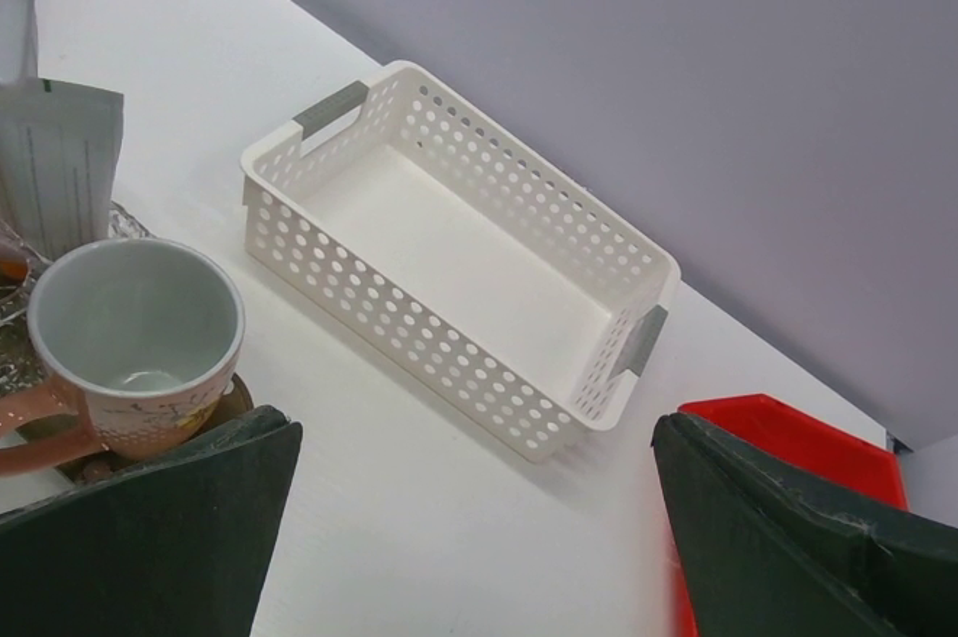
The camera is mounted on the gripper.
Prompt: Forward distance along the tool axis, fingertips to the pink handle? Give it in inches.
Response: 2.3 in.

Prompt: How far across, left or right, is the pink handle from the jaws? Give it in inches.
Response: Left by 7.0 in.

